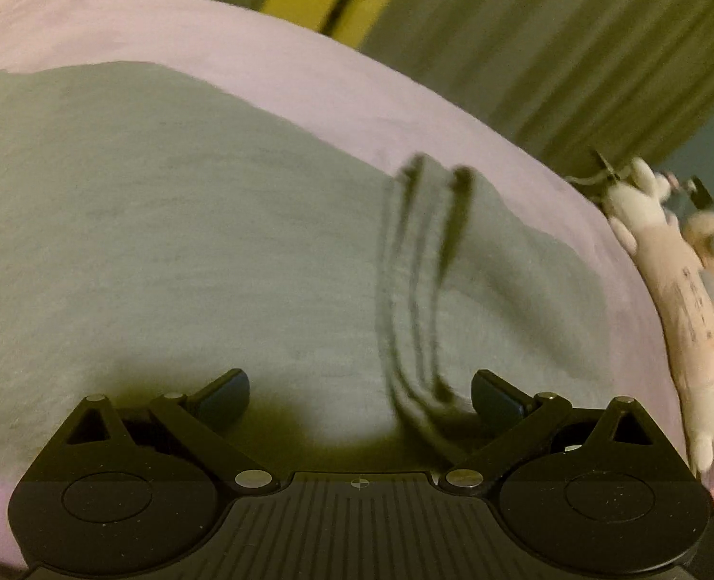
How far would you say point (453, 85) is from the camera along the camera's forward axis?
1175 millimetres

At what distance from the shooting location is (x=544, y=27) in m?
0.916

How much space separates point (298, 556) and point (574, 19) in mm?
1565

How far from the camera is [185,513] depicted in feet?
0.156

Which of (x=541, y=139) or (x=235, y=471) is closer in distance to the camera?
(x=235, y=471)

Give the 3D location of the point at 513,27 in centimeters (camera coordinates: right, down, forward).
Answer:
(56.6, -95.7, 94.4)

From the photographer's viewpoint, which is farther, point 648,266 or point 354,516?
point 648,266

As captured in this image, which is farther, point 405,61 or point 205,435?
point 405,61

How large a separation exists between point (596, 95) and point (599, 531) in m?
1.673

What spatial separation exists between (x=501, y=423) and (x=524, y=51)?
4.719 ft

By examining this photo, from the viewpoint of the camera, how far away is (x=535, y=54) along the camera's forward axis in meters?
1.022

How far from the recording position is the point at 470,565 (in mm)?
40

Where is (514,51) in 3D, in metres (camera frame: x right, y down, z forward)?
(0.591, -0.898, 1.027)

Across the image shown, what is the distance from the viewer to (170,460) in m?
0.061

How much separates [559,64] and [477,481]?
1.547 m

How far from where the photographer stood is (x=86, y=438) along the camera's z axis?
0.068 metres

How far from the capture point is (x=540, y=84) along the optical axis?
1.123m

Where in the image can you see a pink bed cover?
(309, 82)
